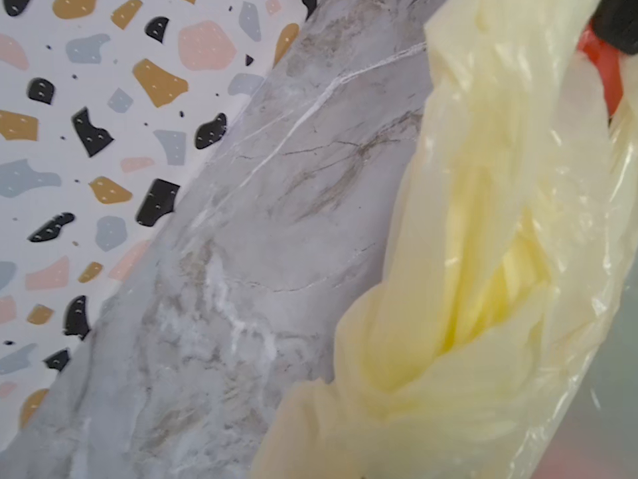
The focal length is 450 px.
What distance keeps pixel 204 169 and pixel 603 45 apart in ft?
1.572

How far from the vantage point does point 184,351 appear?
435 millimetres

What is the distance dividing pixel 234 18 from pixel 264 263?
286mm

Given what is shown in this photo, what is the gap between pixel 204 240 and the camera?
0.485 metres

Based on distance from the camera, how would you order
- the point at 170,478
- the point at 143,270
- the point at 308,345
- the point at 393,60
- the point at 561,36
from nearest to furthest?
the point at 561,36 < the point at 308,345 < the point at 170,478 < the point at 393,60 < the point at 143,270

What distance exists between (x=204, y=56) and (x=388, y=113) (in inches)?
9.94

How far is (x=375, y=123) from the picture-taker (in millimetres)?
395

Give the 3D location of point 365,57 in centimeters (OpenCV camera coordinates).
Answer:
(4.9, -16.9, 44.1)

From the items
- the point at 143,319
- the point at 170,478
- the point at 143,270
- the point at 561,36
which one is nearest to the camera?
the point at 561,36

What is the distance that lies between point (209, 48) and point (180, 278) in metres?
0.244

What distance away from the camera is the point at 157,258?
0.525 meters

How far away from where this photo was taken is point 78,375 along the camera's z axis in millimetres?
527

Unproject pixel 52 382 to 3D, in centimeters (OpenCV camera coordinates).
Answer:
(-29.7, 15.3, 58.5)

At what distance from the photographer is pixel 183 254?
49.7cm

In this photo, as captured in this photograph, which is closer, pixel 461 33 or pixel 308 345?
pixel 461 33

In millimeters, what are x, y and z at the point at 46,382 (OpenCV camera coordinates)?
(-301, 151, 580)

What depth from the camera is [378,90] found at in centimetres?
41.0

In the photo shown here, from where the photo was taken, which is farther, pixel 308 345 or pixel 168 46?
pixel 168 46

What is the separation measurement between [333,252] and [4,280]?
357 mm

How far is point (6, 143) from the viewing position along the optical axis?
1.560 feet

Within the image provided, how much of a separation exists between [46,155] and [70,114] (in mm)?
44

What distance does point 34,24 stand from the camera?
0.452 m
